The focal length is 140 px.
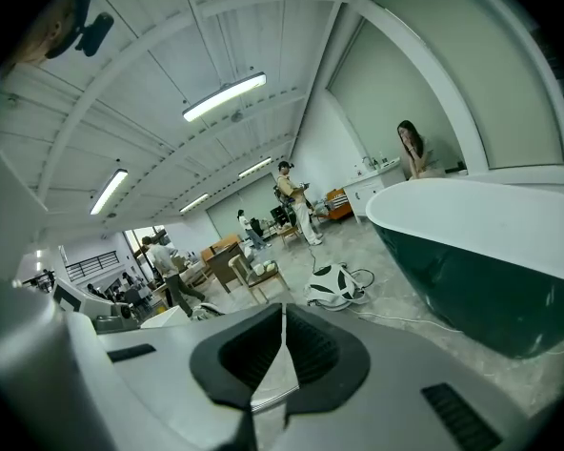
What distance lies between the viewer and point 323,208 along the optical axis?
3.47 metres

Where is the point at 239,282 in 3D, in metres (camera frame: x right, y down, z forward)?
(-0.846, 1.132, 2.684)

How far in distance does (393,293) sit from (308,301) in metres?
0.66

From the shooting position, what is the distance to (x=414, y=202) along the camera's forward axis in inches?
30.35

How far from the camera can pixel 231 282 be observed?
277.2 cm

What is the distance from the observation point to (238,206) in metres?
5.10

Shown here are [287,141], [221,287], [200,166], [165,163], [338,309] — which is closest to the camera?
[338,309]

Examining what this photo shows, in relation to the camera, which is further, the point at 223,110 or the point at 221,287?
the point at 221,287

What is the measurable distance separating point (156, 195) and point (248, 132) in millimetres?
2938

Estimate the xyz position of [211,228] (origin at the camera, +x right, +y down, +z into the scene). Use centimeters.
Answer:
(-257.2, 9.3, 500.5)

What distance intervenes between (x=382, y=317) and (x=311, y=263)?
1.34 metres

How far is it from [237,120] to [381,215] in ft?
8.00

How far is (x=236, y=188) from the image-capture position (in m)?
5.02

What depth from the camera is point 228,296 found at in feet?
7.71

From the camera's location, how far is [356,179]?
77.20 inches

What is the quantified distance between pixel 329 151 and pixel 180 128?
9.889 feet

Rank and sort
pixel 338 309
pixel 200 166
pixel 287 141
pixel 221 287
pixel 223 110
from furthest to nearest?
pixel 287 141
pixel 200 166
pixel 221 287
pixel 223 110
pixel 338 309

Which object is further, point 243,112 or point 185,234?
point 185,234

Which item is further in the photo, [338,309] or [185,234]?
[185,234]

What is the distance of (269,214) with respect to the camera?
207.71 inches

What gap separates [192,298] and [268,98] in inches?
188.22

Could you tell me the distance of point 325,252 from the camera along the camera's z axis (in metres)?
2.17

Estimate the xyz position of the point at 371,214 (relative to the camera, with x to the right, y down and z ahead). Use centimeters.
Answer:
(50.4, -6.8, 73.9)
